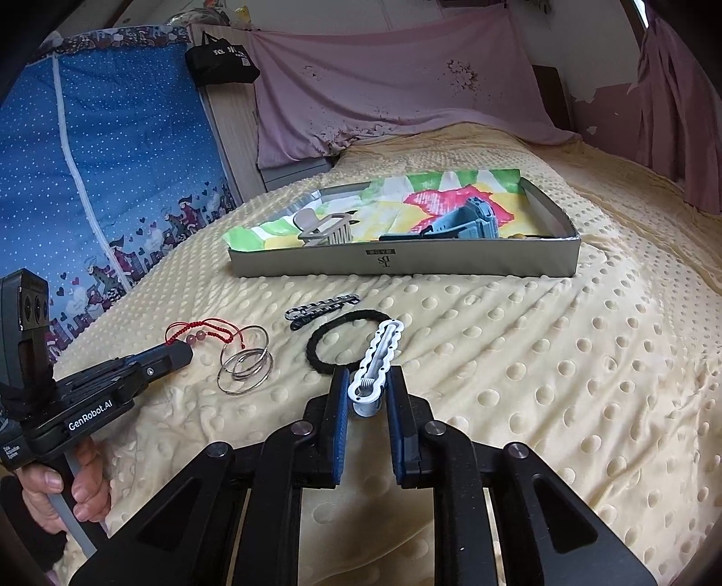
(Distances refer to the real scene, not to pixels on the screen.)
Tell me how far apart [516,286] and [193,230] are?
1.166 metres

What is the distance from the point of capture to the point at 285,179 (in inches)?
56.11

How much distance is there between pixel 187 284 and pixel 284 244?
5.97 inches

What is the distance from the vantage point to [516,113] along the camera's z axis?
1.122 m

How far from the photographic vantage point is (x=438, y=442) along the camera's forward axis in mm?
68

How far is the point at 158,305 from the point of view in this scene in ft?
0.951

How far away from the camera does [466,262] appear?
0.652ft

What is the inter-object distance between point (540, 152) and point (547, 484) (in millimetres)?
1403

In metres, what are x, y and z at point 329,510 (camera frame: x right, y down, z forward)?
(-0.013, 0.082, 0.088)

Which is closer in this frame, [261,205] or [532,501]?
[532,501]

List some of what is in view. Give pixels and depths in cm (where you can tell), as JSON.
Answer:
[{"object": "black braided band", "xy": [348, 338]}, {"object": "dark patterned hair clip", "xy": [322, 309], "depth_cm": 20.5}, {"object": "white hair clip", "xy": [380, 356], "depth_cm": 12.6}, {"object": "blue watch", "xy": [469, 221]}, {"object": "grey tray", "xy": [405, 263], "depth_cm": 21.8}, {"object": "blue patterned panel", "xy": [90, 157]}]

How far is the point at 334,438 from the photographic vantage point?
0.072 m

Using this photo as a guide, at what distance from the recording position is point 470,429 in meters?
0.106

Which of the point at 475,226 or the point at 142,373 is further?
the point at 475,226

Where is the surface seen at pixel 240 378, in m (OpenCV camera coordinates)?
(-0.084, 0.051, 0.173)

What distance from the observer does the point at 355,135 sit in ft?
4.068

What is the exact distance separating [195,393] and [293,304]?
108 mm

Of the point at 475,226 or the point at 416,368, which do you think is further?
the point at 475,226
